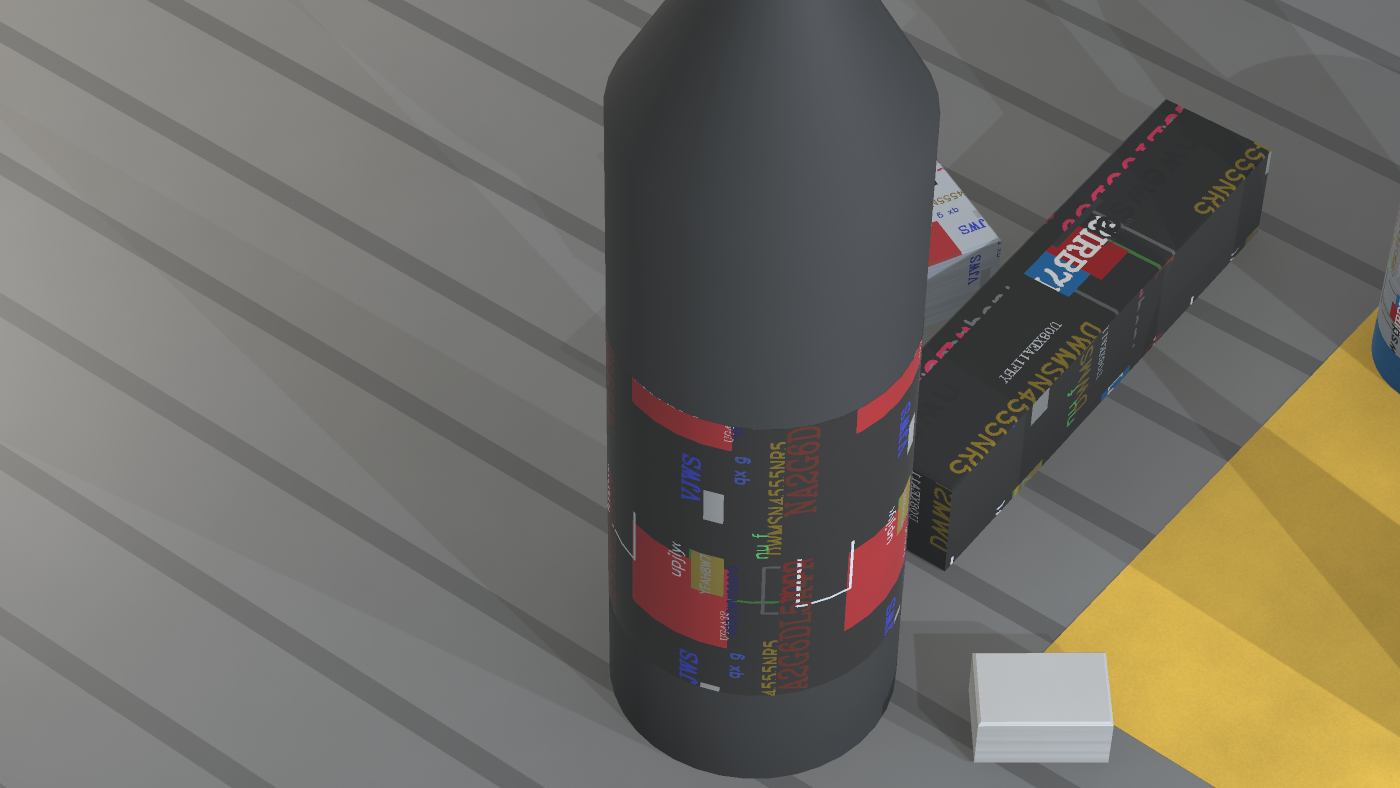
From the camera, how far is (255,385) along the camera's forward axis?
122.5 centimetres

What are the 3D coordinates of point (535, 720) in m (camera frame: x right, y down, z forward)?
(-0.050, 0.099, 1.132)

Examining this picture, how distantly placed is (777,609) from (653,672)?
5.7 cm

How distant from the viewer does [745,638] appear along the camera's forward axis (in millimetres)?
1070

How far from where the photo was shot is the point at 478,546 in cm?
117.9

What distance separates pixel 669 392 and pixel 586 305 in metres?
0.248

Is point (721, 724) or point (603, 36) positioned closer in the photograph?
point (721, 724)

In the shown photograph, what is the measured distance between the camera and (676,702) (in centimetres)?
110.2

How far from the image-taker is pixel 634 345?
3.304 ft

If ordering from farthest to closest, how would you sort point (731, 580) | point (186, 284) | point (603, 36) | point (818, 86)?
point (603, 36), point (186, 284), point (731, 580), point (818, 86)

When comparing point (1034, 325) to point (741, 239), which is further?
point (1034, 325)

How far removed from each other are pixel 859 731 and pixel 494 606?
0.123 m

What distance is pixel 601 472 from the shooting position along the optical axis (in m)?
1.201

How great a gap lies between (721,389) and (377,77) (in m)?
0.369

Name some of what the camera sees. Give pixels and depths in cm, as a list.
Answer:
- block (1040, 707): 111.3 cm

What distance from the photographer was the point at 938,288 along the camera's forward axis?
1.233 metres

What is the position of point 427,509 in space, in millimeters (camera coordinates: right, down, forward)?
(-86, 37, 1189)

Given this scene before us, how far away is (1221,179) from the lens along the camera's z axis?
1.238 meters
